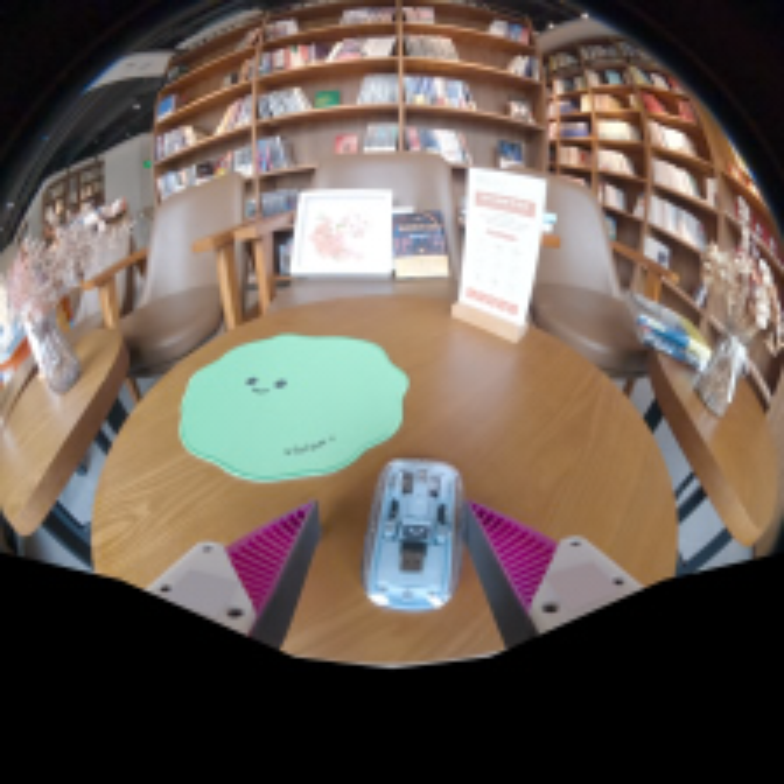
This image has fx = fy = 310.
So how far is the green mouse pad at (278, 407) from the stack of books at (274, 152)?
Straight line: 1.880m.

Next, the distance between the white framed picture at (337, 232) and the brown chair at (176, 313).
That's roughly 0.542m.

